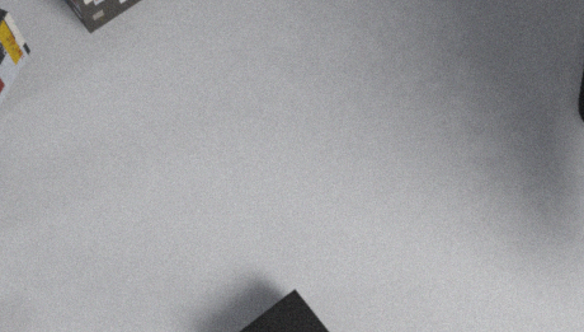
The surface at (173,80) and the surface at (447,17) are 0.249 m apart.
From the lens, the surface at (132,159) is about 0.805 m away.
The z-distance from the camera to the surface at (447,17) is 0.852 m.
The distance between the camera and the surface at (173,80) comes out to 0.829 m.
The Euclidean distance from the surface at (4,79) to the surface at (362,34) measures 0.311 m.
